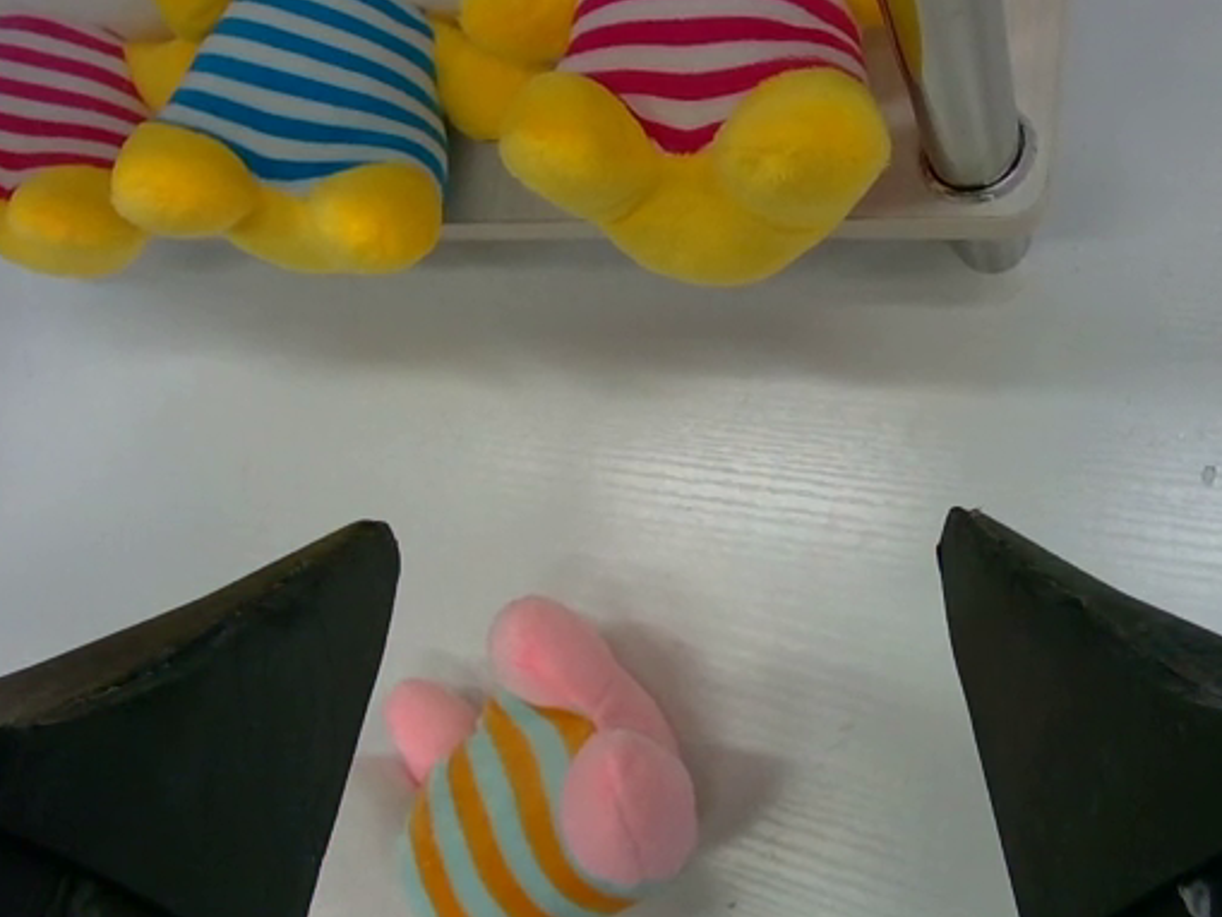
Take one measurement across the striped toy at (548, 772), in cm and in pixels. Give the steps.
True span ≈ 8.8 cm
Edge pixels: (404, 876), (650, 699)
Apparent span = sqrt((650 - 404)^2 + (876 - 699)^2) = 303 px
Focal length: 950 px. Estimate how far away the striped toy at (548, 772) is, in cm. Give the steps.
Distance from the camera = focal length * true span / apparent span = 950 * 8.8 / 303 = 27.6 cm
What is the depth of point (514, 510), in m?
0.369
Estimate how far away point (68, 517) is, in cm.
46.1
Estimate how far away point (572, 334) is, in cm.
37.8
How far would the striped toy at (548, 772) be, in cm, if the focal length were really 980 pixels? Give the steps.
Distance from the camera = focal length * true span / apparent span = 980 * 8.8 / 303 = 28.5 cm
